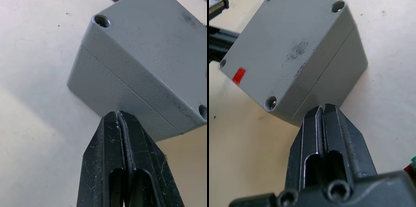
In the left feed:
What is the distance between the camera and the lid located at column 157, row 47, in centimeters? about 8.2 centimeters
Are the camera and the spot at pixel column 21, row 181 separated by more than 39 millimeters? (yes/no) yes
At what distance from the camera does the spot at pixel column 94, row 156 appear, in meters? about 0.065 meters
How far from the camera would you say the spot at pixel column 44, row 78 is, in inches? about 4.5 inches
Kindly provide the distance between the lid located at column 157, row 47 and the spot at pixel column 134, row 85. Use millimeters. about 22 millimeters
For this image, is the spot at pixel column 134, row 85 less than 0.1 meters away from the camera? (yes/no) yes
